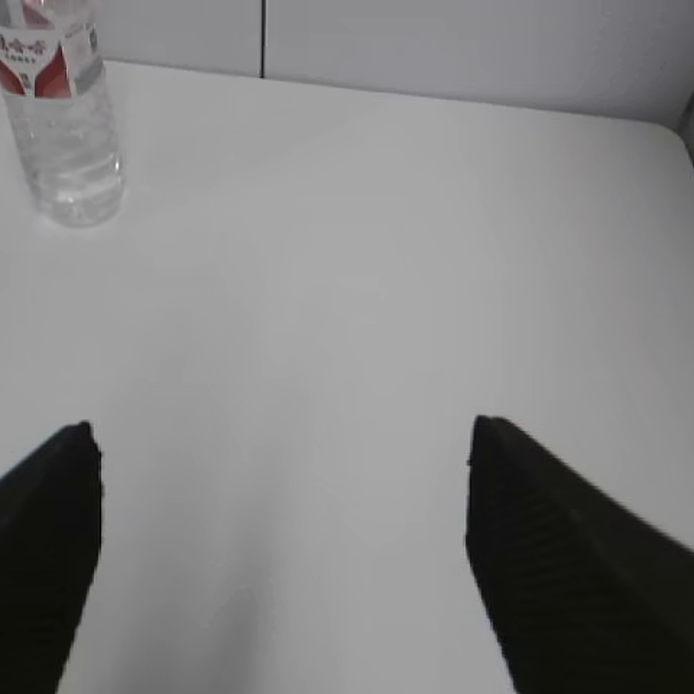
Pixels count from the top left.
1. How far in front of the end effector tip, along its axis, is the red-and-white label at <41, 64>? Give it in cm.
36.8 cm
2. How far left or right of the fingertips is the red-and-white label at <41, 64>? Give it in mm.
left: 141 mm
